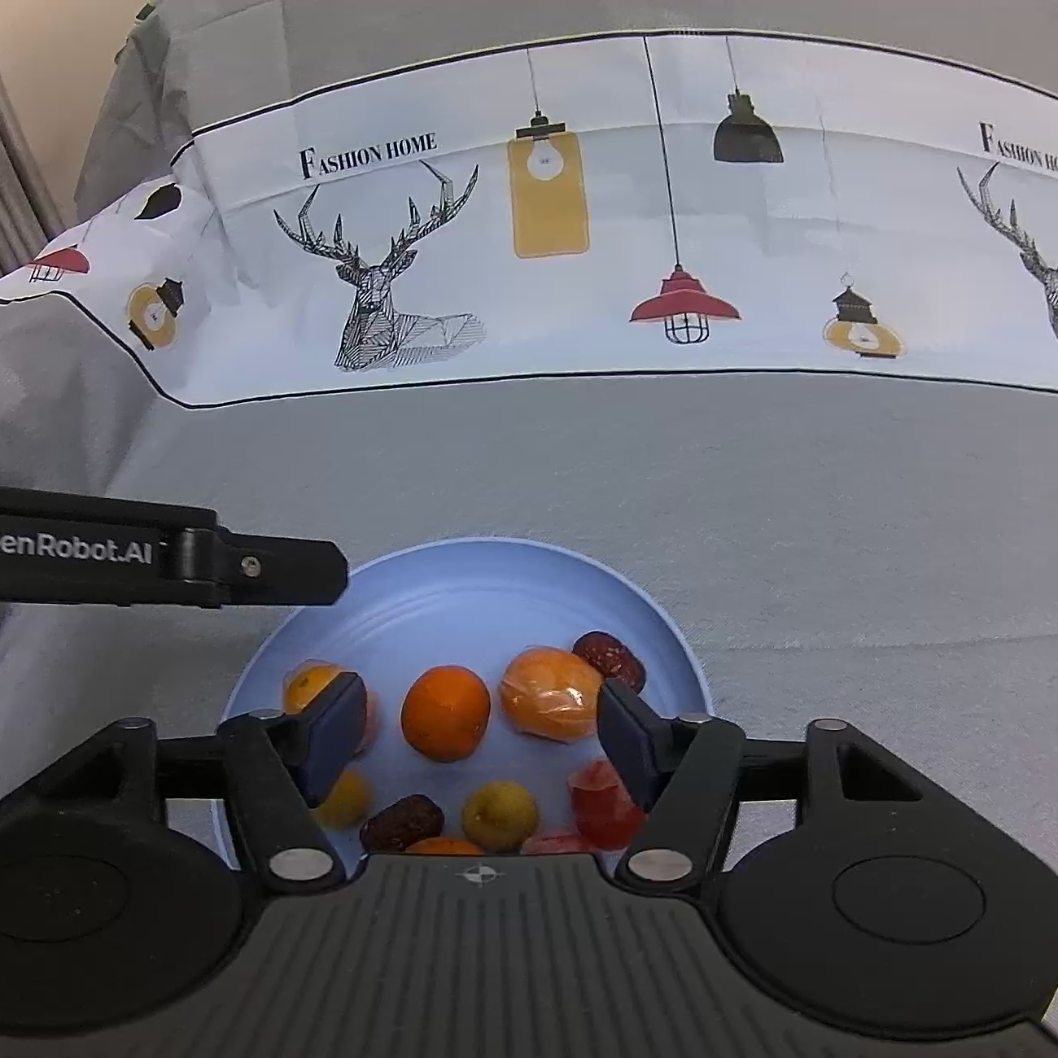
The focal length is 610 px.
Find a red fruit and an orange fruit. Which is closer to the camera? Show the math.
Red fruit: pixel (561, 839), depth ~ 18.0 cm
Orange fruit: pixel (448, 703), depth ~ 21.6 cm
Depths: 18.0 < 21.6
Closer to the camera: red fruit
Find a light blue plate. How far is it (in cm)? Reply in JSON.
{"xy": [476, 601], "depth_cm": 27.6}
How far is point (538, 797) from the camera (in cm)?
21.3
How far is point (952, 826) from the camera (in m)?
0.05
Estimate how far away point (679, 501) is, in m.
0.30
